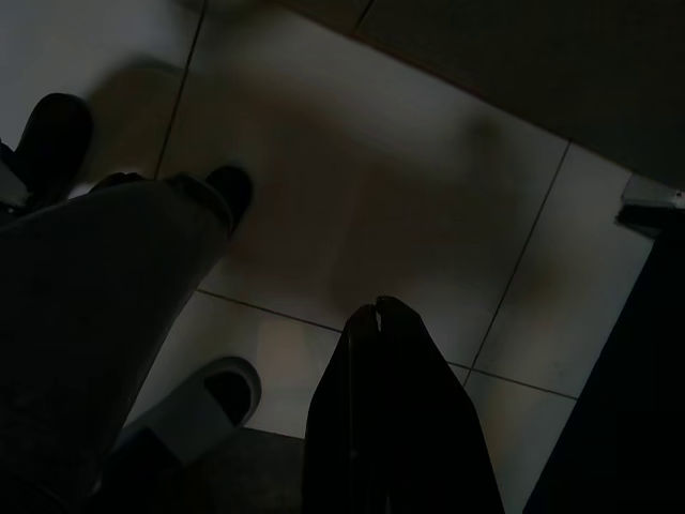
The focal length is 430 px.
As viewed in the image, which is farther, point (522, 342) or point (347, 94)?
point (522, 342)

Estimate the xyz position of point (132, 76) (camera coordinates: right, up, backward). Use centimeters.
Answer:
(-26.3, 21.2, -54.1)

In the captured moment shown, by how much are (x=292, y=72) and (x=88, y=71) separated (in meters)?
0.25

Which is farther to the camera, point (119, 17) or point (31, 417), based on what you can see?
point (119, 17)

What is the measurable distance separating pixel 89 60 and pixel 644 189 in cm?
78.5

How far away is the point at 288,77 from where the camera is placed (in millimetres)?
565

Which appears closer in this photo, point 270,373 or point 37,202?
point 37,202

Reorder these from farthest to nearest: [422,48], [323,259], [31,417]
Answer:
[323,259] → [422,48] → [31,417]

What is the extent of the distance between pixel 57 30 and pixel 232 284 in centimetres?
37.3

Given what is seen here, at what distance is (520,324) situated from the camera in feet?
2.30

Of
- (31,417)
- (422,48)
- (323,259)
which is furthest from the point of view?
(323,259)

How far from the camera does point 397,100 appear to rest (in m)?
0.59

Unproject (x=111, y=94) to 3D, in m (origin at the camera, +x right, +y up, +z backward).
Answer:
(-0.289, 0.190, -0.542)

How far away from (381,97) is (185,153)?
0.889 ft

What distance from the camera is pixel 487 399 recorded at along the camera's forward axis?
0.72 meters

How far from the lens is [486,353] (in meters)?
0.70

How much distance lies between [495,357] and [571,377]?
0.15m

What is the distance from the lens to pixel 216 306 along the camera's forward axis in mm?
614

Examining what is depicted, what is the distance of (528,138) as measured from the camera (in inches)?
24.82

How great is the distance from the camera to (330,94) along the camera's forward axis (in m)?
0.58

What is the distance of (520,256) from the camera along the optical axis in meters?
0.68

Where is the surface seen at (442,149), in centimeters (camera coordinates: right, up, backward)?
(14.2, 13.8, -61.5)

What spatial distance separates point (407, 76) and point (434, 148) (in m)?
0.10
